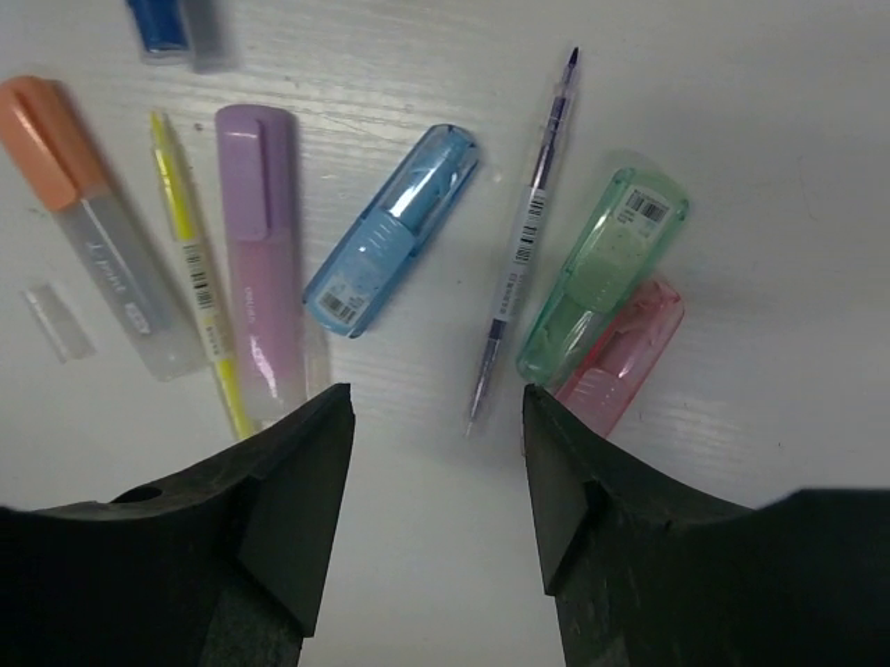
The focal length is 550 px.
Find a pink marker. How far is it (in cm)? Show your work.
Location: (255, 135)
Edge pixels: (230, 263), (295, 260)
Size in pixels = sqrt((295 - 230)**2 + (263 - 260)**2) = 65 px
Real size ~ 2.3 cm
Distance from the camera = focal length * real size / size in pixels = 550 * 2.3 / 65 = 19.5 cm
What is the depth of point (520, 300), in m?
0.205
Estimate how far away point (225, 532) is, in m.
0.071
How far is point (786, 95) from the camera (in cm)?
17.6
